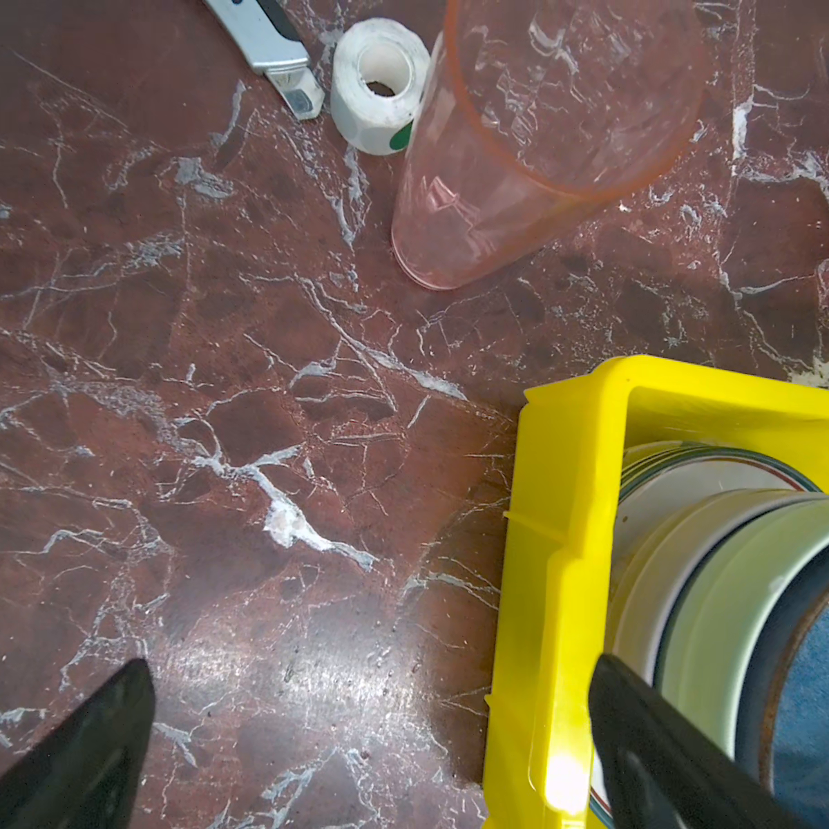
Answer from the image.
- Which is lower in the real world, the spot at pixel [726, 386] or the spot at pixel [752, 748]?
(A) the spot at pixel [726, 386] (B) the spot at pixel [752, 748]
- (A)
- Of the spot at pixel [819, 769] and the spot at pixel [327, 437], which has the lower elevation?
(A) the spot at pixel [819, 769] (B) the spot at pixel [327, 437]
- (B)
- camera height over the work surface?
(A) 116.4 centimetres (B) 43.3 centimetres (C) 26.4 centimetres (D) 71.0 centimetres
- (C)
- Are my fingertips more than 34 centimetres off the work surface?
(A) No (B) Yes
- (A)
